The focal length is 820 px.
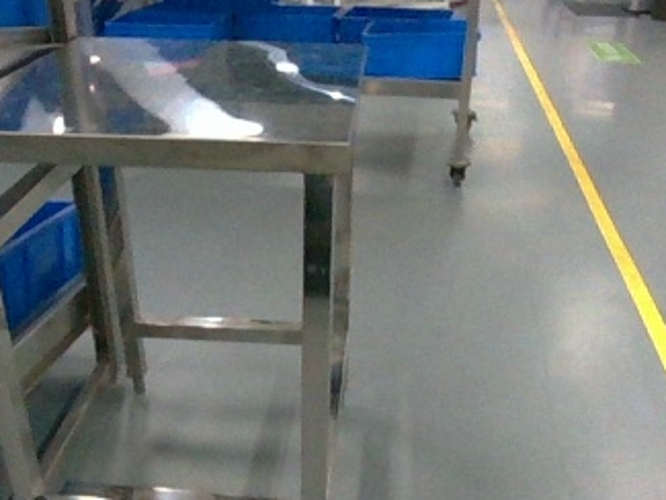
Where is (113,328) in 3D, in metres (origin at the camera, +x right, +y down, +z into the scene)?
(-0.496, 0.179, 1.838)

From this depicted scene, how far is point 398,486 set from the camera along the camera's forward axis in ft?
5.286

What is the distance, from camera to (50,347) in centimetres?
161.3

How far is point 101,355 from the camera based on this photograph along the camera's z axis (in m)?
1.865

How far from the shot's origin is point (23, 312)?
5.418ft

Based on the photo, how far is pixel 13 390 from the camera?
1.208 m

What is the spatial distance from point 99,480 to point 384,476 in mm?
575

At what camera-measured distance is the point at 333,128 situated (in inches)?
41.93

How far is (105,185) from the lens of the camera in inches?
66.49

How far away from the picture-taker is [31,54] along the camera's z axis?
142.8cm

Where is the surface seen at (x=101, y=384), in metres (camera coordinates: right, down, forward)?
(-0.525, 0.304, 1.830)

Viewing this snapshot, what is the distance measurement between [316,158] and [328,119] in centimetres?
11.2

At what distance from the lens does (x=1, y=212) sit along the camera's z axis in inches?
46.40

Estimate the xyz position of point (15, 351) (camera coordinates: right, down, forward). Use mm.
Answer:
(-575, 183, 1462)
